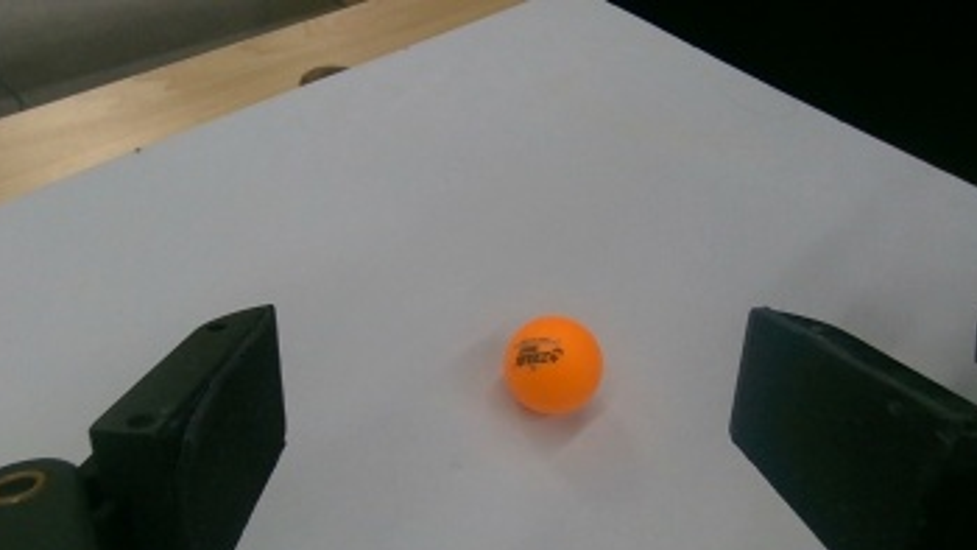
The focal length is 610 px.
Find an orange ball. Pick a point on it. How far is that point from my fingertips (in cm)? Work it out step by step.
Where the fingertips would meet: pixel (500, 345), depth ≈ 11.2 cm
Orange ball: pixel (551, 355), depth ≈ 23.2 cm
Forward = object depth - fingertip depth = 23.2 - 11.2 = 12.0 cm
Right of the fingertips ≈ 3.0 cm
Down from the fingertips ≈ 0.6 cm
Distance = √(forward² + right² + down²) = √(12.0² + 3.0² + 0.6²) = 12.4 cm
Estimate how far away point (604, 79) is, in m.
0.432
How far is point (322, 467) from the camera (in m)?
0.234
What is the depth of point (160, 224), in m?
0.302
